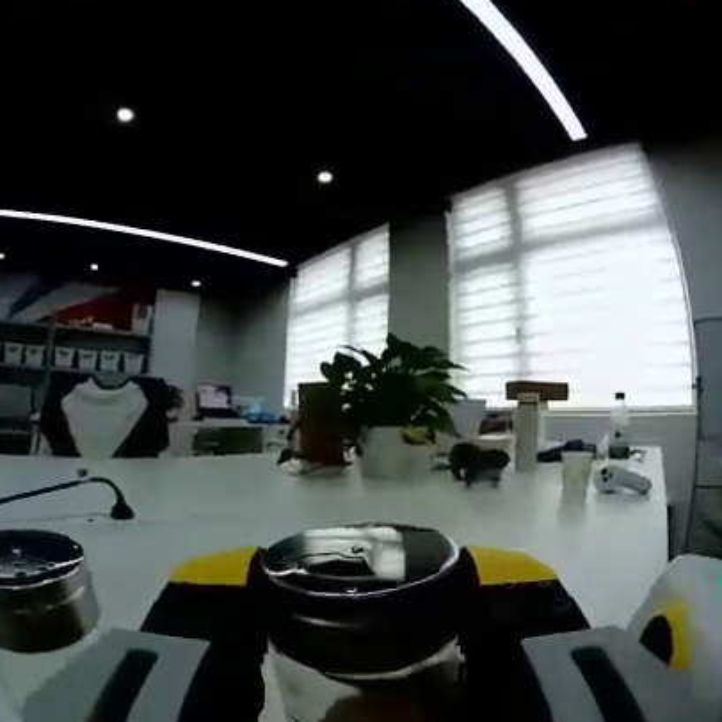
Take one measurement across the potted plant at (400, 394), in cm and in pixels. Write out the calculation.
Real span ≈ 31.9 cm
Edge pixels: (383, 351), (428, 465)
Apparent span = √((428 − 383)² + (465 − 351)²) = 123 px
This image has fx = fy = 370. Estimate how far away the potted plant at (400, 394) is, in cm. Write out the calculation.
Distance from the camera = focal length × real span / apparent span = 370 × 31.9 / 123 = 96.0 cm
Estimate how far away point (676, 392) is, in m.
1.564
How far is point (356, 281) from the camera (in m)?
3.691
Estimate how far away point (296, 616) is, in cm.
8.5
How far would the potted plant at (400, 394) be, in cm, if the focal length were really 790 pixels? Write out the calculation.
Distance from the camera = focal length × real span / apparent span = 790 × 31.9 / 123 = 204.9 cm
